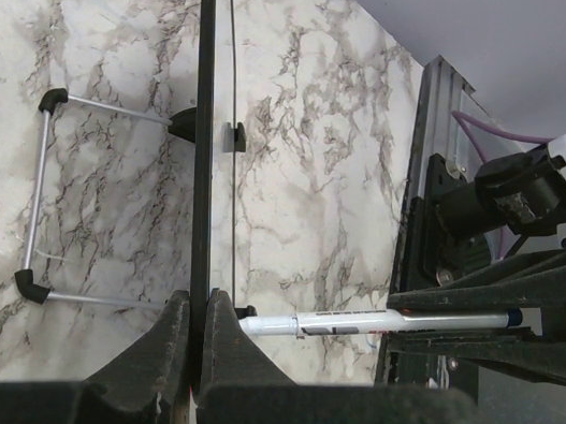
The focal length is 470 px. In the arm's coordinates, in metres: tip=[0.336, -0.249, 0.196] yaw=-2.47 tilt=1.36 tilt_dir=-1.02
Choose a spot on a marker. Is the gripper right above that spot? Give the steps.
Marker: at (345, 322)
Where the gripper would land: (67, 382)
Offset right in the picture ≈ 0.075 m
Offset up in the picture ≈ 0.007 m
Picture right, in the arm's axes = (cos(yaw), sin(yaw)) = (cos(-2.47), sin(-2.47)) = (-0.783, -0.622)
Picture up, in the arm's axes = (-sin(yaw), cos(yaw)) = (0.622, -0.783)
Move = offset right × picture right + offset up × picture up = 0.075 × (-0.783, -0.622) + 0.007 × (0.622, -0.783) = (-0.054, -0.052) m
Target = tip + move = (0.336, -0.249) + (-0.054, -0.052) = (0.282, -0.301) m
Length of the move = √((-0.054)² + (-0.052)²) = 0.075 m
Lined up (within 0.02 m)? 0.075 ≥ 0.02, so no
